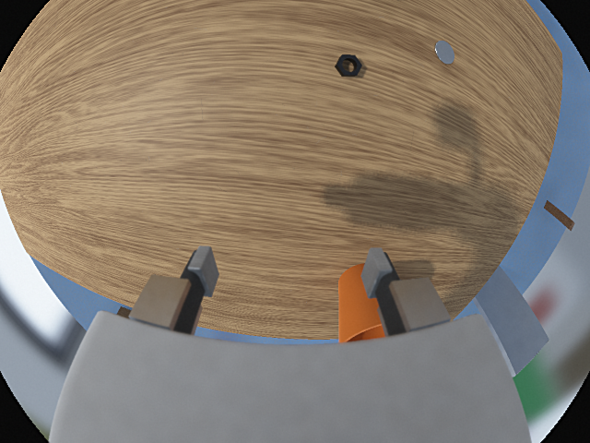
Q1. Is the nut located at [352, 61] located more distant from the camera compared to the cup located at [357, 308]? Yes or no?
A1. No

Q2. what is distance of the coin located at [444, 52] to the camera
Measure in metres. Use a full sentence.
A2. The distance from the camera to the coin located at [444, 52] is 0.097 m.

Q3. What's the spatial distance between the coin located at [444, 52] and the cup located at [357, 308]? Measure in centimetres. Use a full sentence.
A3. The actual distance between the coin located at [444, 52] and the cup located at [357, 308] is close to 24.2 cm.

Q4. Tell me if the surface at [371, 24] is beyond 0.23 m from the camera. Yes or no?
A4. No

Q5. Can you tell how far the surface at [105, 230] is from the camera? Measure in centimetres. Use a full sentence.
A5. The surface at [105, 230] appears at a camera distance of 19.0 cm.

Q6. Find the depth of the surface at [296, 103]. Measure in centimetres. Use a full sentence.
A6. The surface at [296, 103] lies at roughly 13.3 cm from the camera.

